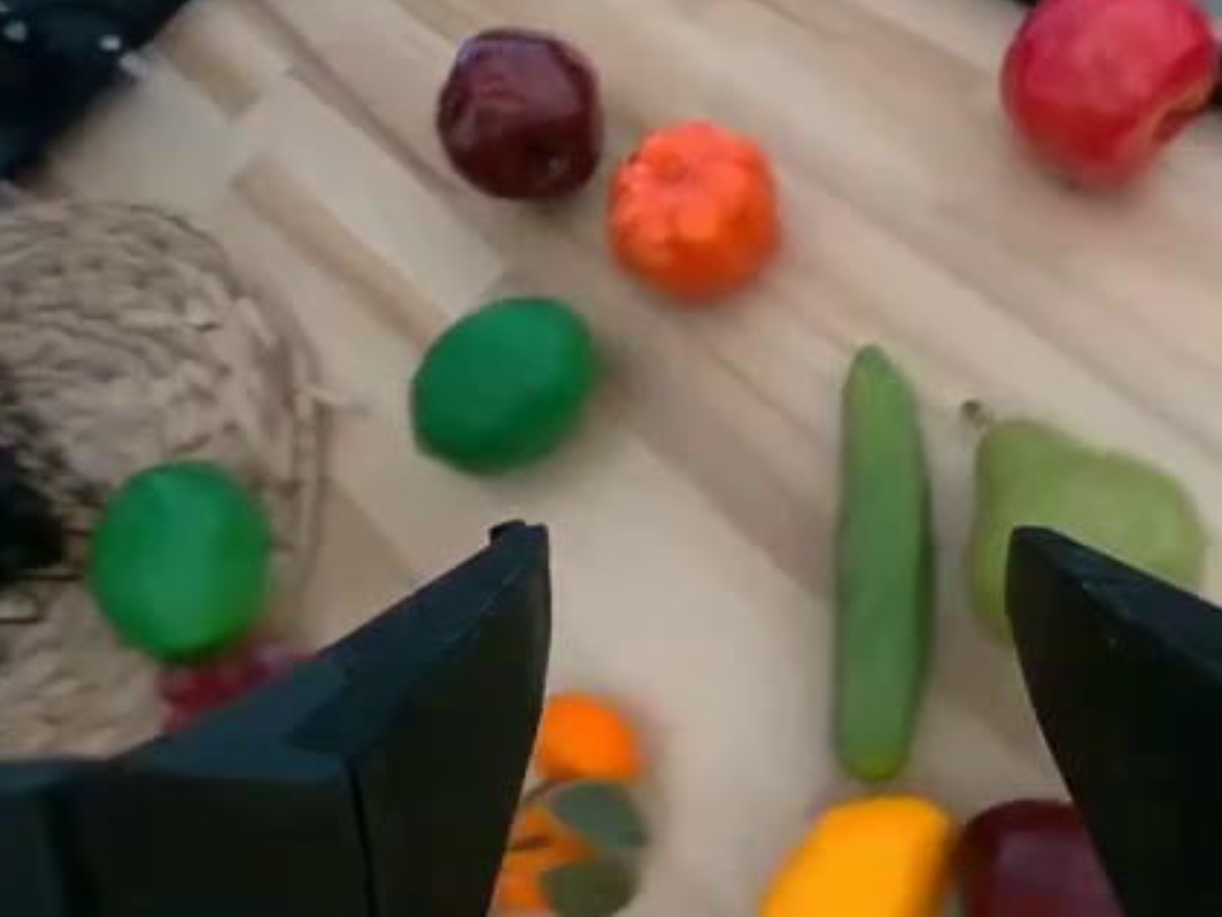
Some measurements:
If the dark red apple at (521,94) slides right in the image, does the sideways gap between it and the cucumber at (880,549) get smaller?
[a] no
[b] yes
b
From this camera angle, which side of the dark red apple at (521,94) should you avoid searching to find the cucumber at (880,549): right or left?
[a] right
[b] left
b
